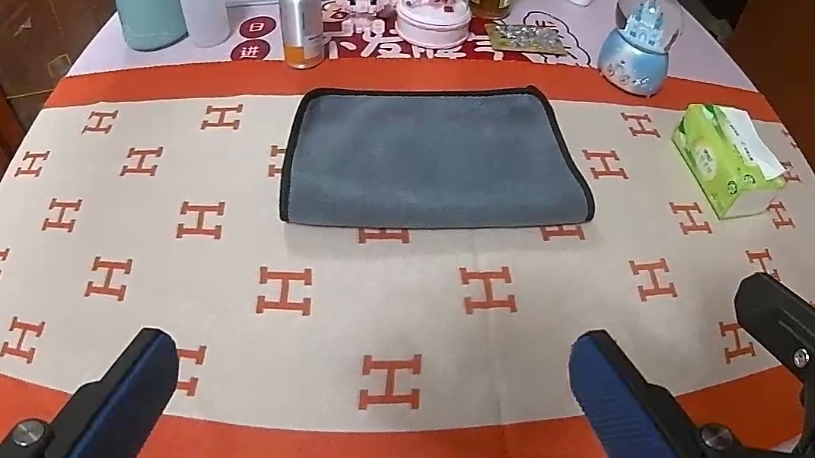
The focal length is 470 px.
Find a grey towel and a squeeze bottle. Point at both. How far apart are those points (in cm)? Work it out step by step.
Grey towel: pixel (429, 160), depth ~ 46.7 cm
Squeeze bottle: pixel (202, 4), depth ~ 57.5 cm
Offset across the image ~ 36.9 cm
Depth offset = 57.5 - 46.7 = 10.8 cm
Total distance = sqrt(offset across the image**2 + depth offset**2) = sqrt(36.9**2 + 10.8**2) = 38.4 cm
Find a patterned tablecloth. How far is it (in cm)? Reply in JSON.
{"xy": [296, 280], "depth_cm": 39.8}
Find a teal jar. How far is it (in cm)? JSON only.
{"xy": [149, 0], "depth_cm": 56.2}
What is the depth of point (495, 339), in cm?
36.3
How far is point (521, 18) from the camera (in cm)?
68.3
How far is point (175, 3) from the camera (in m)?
0.591
